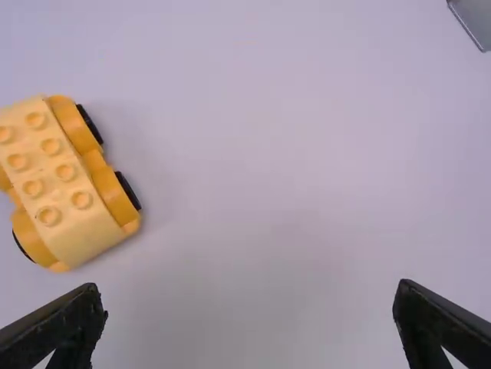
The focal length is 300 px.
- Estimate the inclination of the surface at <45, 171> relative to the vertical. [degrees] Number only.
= 89
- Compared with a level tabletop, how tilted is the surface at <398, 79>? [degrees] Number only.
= 0
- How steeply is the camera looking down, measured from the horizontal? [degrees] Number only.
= 73
